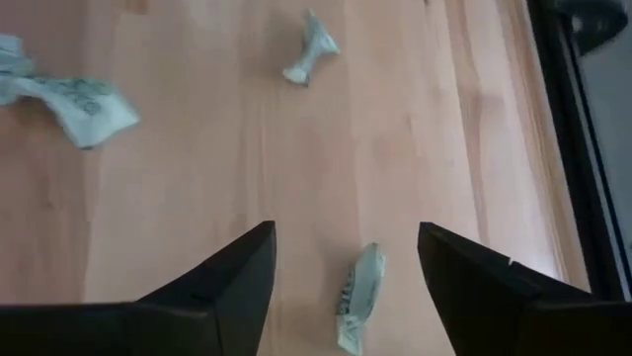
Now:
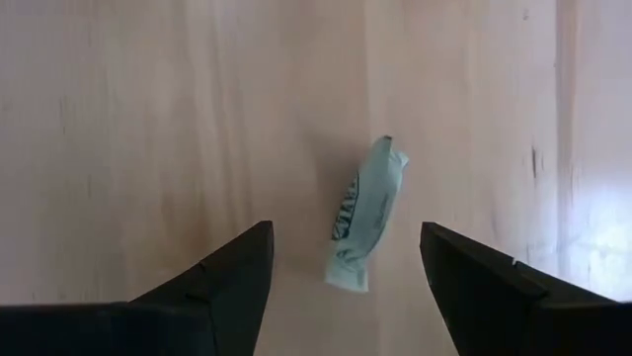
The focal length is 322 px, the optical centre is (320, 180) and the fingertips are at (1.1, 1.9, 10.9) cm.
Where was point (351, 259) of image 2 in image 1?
[352, 329]
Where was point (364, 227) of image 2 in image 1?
[360, 306]
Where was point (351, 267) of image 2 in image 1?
[351, 336]
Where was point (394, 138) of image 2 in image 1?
[379, 244]
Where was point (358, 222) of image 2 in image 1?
[355, 303]
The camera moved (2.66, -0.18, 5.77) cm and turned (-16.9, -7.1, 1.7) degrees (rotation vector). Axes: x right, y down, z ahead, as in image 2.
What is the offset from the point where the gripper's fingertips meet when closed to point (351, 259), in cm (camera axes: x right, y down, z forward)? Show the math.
Match in image 1: (352, 329)
Lens distortion: small
Without the rotation = (352, 329) rotated by (16.9, 7.1, -1.7) degrees = (392, 225)
Parallax in x = 392 - 351 = 41 px
Pixels from centre = 392 - 320 = 72 px
Depth = (focal length * move right - pixels from centre * move ahead) / parallax = (322 * 2.66 - 72 * 5.77) / 41 = (856.52 - 415.44) / 41 = 441.08 / 41 = 10.8 cm
Right of the camera = (x - centre x) * depth / focal length = (351 - 320) * 10.8 / 322 = 1.0 cm
Down from the camera = (y - centre y) * depth / focal length = (259 - 180) * 10.8 / 322 = 2.6 cm
Offset = (right, down, depth) - fingertips = (1.0, 2.6, 10.8) - (1.1, 1.9, 10.9) = (-0.1, 0.7, -0.1) cm
Between the fingers? yes
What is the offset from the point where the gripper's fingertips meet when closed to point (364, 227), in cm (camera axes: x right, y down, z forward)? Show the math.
Match in image 1: (360, 306)
Lens distortion: small
Without the rotation = (360, 306) rotated by (16.9, 7.1, -1.7) degrees = (400, 205)
Parallax in x = 400 - 364 = 36 px
Pixels from centre = 400 - 320 = 80 px
Depth = (focal length * move right - pixels from centre * move ahead) / parallax = (322 * 2.66 - 80 * 5.77) / 36 = (856.52 - 461.6) / 36 = 394.92 / 36 = 11.0 cm
Right of the camera = (x - centre x) * depth / focal length = (364 - 320) * 11.0 / 322 = 1.5 cm
Down from the camera = (y - centre y) * depth / focal length = (227 - 180) * 11.0 / 322 = 1.6 cm
Offset = (right, down, depth) - fingertips = (1.5, 1.6, 11.0) - (1.1, 1.9, 10.9) = (0.4, -0.3, 0.1) cm
Between the fingers? yes
